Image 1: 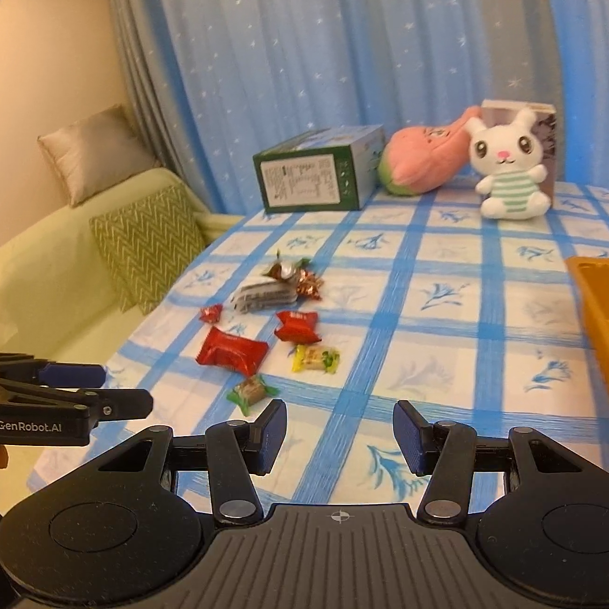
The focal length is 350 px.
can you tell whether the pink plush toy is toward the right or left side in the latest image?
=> right
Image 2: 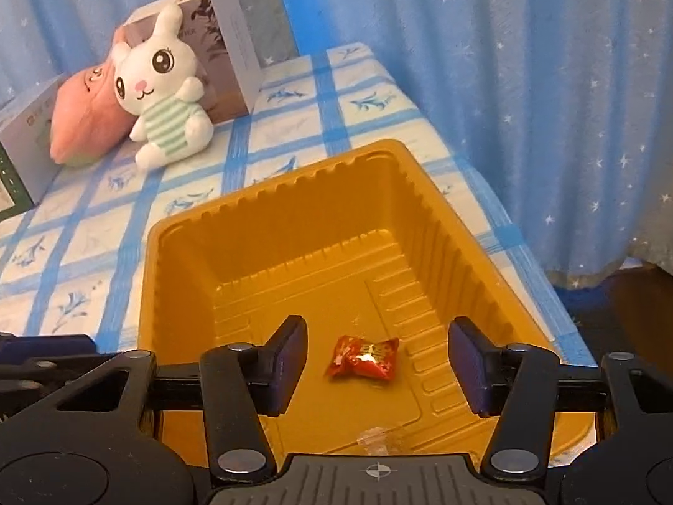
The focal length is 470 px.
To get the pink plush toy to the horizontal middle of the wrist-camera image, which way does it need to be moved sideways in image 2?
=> right
